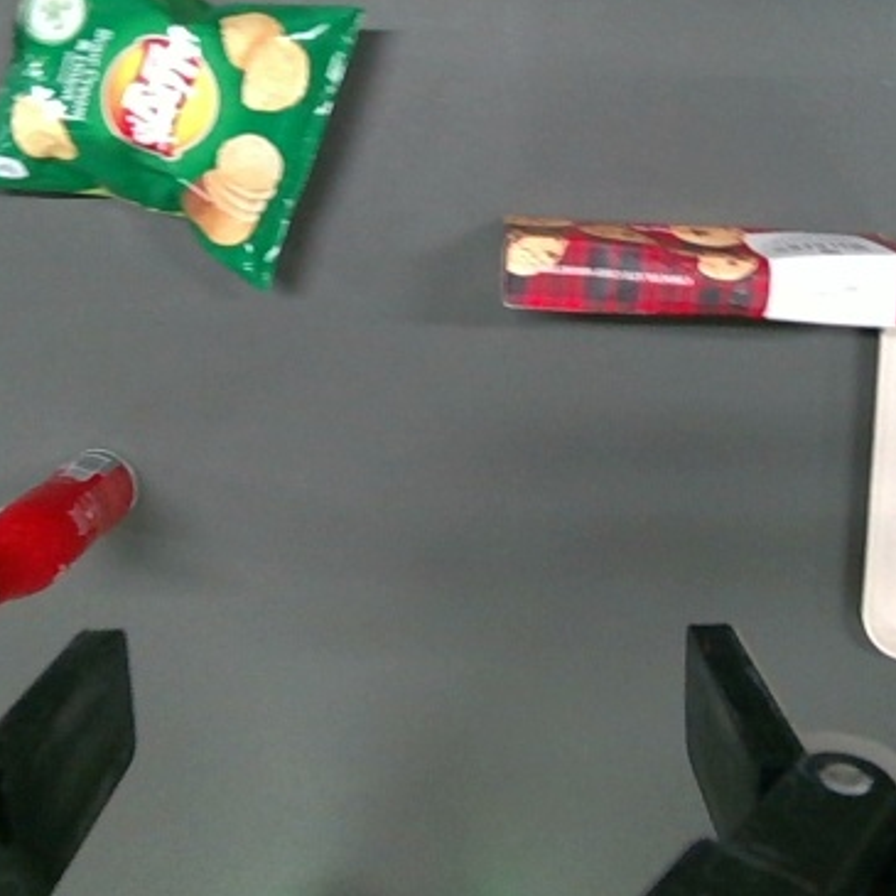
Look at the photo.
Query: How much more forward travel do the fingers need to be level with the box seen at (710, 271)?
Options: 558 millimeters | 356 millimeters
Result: 356 millimeters
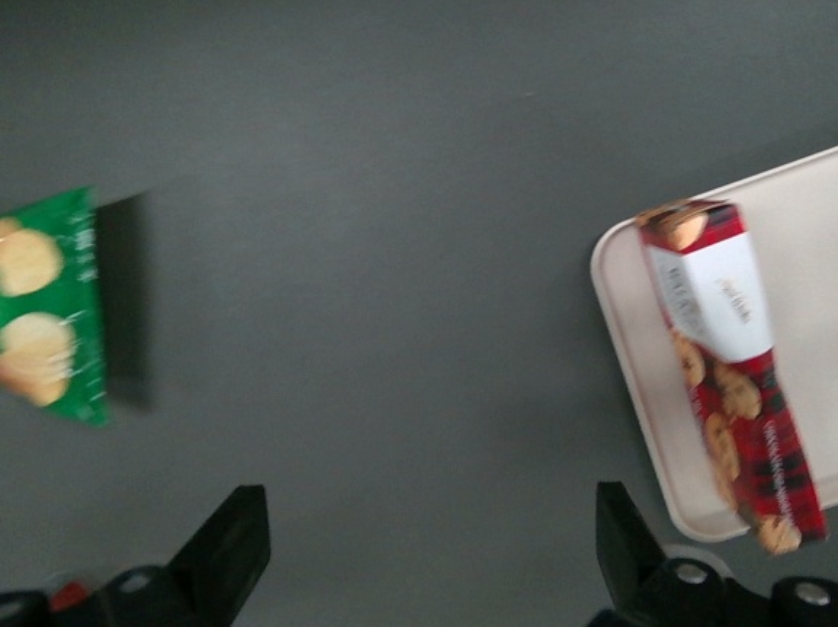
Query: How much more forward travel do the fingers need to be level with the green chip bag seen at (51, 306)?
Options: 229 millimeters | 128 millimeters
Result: 229 millimeters
